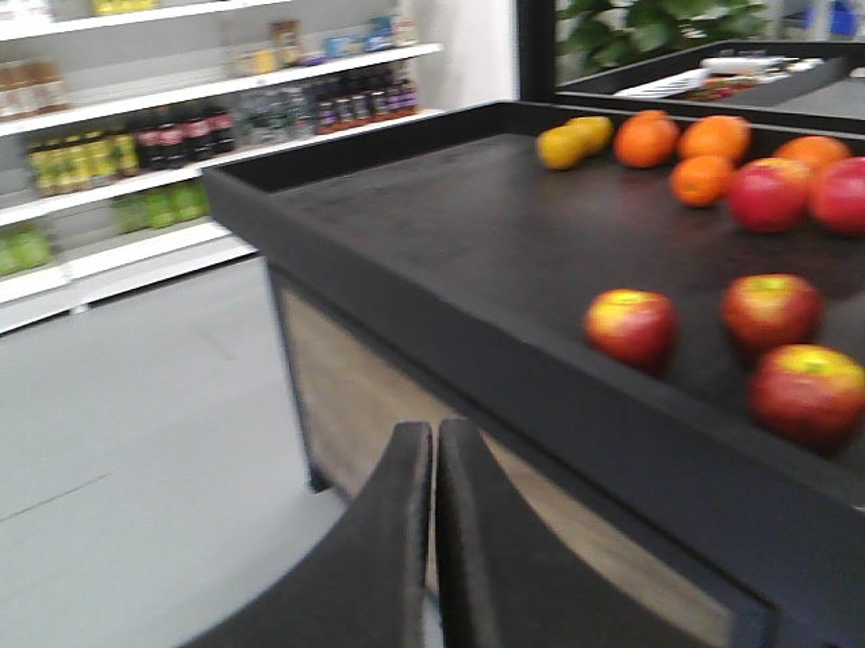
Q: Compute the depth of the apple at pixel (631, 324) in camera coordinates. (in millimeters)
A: 586 millimeters
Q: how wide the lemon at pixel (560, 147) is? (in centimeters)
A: 7.3 centimeters
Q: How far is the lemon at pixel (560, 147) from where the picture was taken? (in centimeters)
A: 104.1 centimeters
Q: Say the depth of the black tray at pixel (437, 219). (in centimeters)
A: 96.2 centimeters
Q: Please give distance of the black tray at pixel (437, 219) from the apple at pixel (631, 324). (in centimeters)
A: 43.4 centimeters
